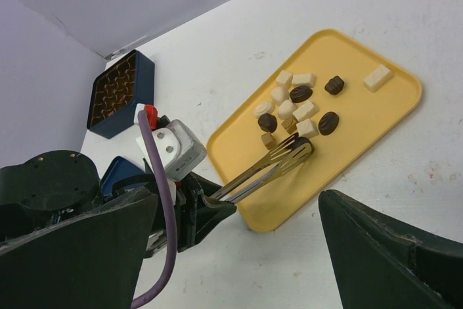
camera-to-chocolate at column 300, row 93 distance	45.5 centimetres
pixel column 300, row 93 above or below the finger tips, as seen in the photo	above
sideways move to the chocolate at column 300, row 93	right: 9.8 centimetres
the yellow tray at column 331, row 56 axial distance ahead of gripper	34.3 centimetres
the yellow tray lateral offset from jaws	right: 15.0 centimetres
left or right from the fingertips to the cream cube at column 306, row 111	right
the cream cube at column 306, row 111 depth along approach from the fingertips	25.2 centimetres
